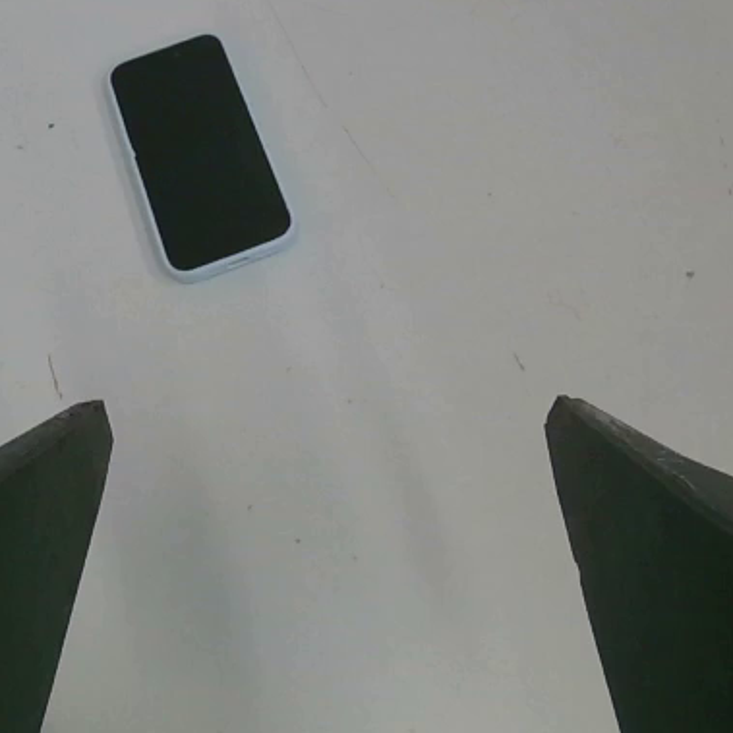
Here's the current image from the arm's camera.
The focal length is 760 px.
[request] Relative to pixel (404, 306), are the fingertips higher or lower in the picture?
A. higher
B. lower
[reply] B
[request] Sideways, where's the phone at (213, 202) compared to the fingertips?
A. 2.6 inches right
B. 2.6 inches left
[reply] B
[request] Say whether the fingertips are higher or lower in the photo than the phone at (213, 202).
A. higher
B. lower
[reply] B
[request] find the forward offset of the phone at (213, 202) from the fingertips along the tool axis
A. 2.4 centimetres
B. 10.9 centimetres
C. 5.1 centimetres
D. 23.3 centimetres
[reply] D
